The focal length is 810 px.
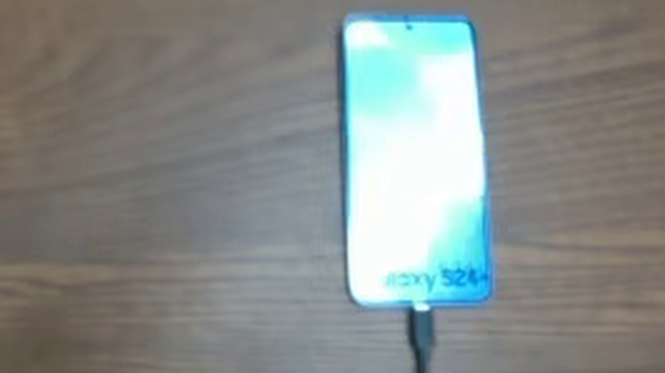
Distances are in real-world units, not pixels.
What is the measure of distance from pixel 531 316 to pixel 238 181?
0.173 meters

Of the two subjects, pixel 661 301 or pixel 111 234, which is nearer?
pixel 111 234

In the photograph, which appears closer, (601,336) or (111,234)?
(111,234)

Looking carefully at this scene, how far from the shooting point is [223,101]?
0.447 m

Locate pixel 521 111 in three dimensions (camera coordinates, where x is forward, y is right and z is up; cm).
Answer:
(47.3, 10.4, 4.2)

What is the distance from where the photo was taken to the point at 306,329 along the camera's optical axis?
433mm

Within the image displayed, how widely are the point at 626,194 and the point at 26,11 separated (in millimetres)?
350

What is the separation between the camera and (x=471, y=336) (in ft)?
1.463

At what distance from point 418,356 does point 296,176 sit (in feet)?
0.379

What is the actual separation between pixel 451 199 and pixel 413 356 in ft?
0.283

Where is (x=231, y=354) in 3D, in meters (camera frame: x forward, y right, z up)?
(0.424, -0.054, -0.088)

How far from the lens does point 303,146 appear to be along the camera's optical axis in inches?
17.70

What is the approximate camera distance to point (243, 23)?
45.7 cm

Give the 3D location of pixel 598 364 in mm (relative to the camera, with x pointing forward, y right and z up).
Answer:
(454, 140, -95)

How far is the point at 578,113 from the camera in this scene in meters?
0.478

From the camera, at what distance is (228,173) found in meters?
0.441

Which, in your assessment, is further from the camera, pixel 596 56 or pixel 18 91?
pixel 596 56

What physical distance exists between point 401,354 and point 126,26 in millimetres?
234

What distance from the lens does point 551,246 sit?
46.1cm

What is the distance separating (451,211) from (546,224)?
0.056m

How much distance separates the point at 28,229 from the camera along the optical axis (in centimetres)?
41.9
